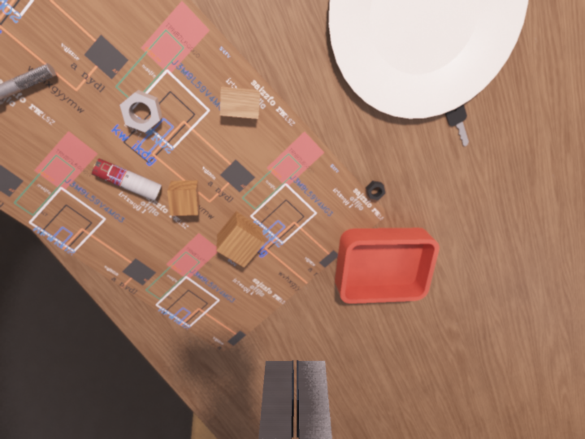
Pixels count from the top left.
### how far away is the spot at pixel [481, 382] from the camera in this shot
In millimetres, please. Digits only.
653

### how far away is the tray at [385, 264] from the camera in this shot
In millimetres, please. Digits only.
516

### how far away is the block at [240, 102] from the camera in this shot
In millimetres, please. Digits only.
387

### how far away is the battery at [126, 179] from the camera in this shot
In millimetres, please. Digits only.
405

